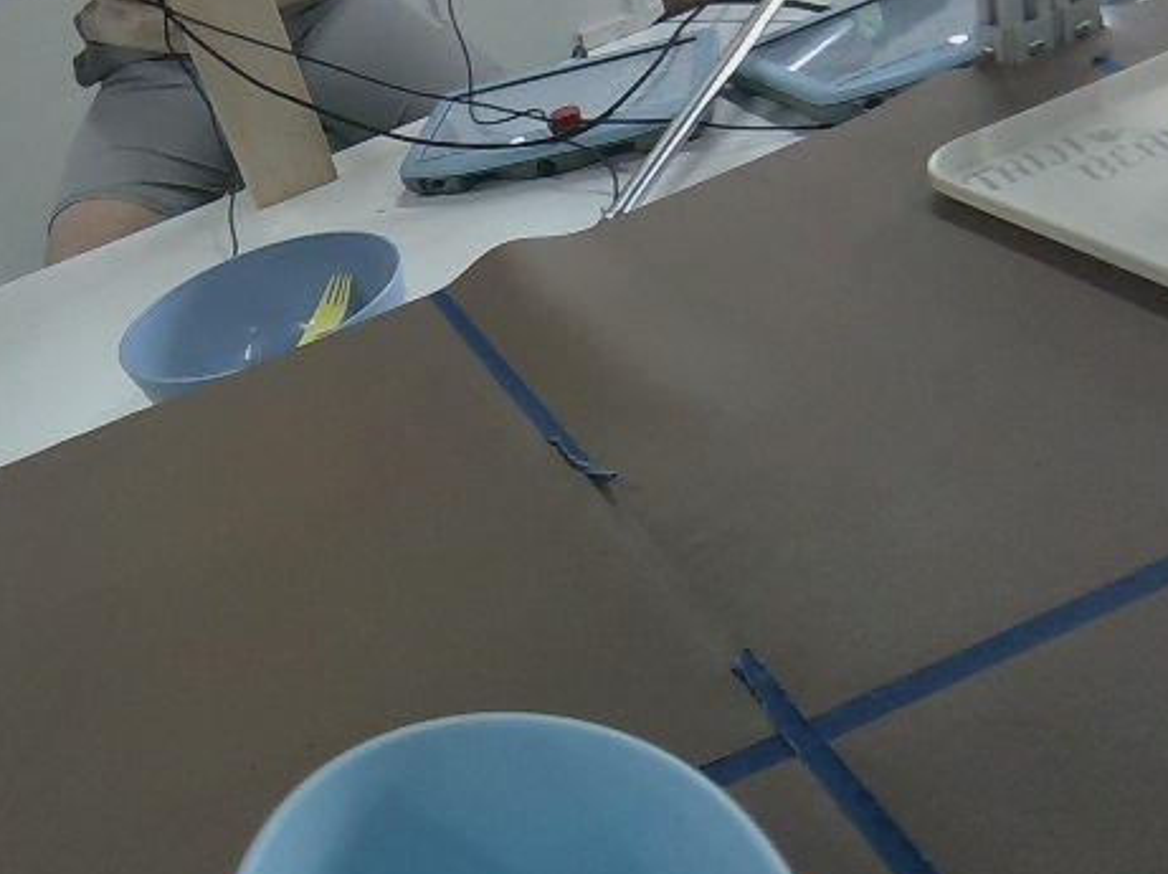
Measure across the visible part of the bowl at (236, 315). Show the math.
Physical size ≈ 19.5 cm
Edge pixels: (120, 360), (396, 252)
Size in the image = √((396 − 120)² + (360 − 252)²) = 296 px
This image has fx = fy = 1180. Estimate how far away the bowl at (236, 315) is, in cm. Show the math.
Distance from the camera = focal length × physical size ÷ size in the image = 1180 × 19.5 ÷ 296 = 77.7 cm
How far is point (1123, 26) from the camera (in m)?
0.69
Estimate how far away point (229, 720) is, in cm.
43.4
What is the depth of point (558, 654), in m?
0.41
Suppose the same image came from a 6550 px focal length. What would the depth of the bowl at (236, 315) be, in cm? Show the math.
Distance from the camera = focal length × physical size ÷ size in the image = 6550 × 19.5 ÷ 296 = 431.5 cm
